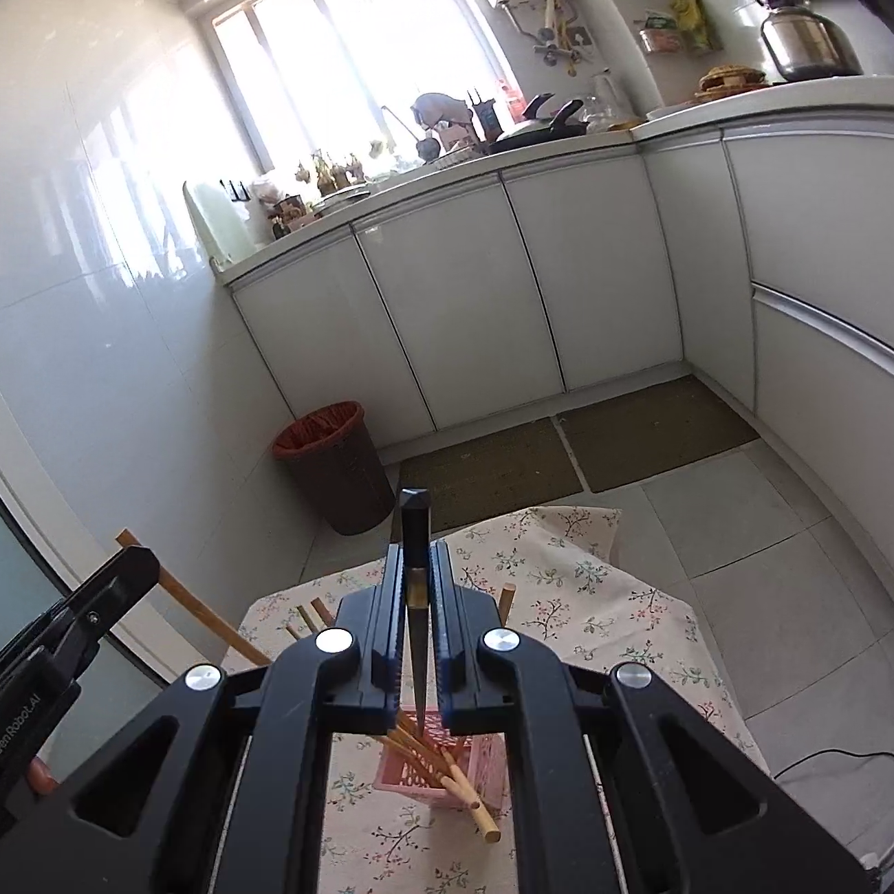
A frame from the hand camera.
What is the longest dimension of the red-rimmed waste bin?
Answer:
14.2 in
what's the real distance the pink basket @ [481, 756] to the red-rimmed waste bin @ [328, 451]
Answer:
32.1 in
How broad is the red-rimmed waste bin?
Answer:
8.6 in
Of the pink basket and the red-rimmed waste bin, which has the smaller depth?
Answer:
the pink basket
